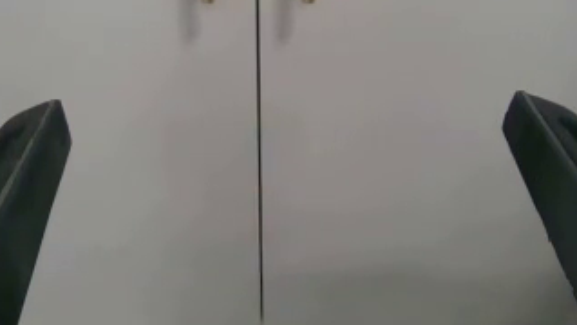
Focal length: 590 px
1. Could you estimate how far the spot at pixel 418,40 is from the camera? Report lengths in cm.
54.5 cm
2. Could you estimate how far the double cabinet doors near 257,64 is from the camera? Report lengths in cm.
55.3 cm
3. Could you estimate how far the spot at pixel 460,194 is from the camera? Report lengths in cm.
66.0 cm
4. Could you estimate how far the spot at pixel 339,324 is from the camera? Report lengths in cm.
78.9 cm
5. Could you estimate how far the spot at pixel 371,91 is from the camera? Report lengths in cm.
57.6 cm
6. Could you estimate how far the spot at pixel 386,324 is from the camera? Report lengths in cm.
79.2 cm
